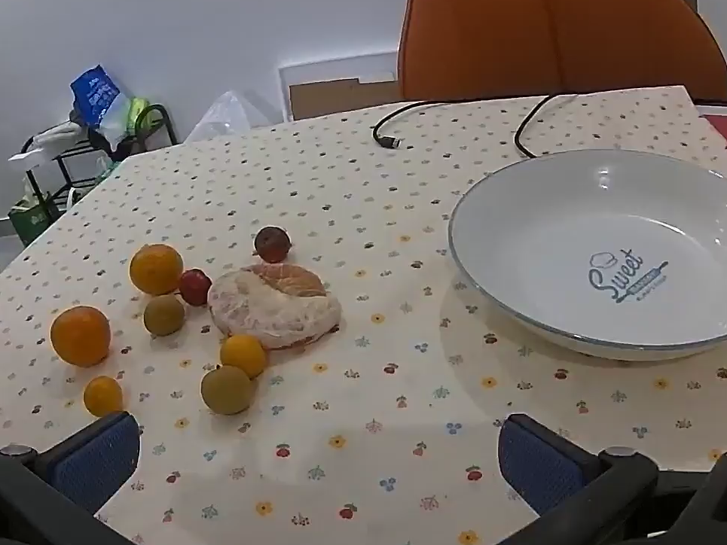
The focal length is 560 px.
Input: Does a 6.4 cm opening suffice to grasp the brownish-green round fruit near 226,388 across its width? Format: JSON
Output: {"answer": true}
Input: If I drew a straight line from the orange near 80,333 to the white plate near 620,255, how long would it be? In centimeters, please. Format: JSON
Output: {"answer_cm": 34.4}
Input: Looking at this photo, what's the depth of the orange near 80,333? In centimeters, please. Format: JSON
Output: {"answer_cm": 33.7}
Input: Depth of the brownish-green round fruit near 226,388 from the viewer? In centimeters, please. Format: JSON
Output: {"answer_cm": 28.3}
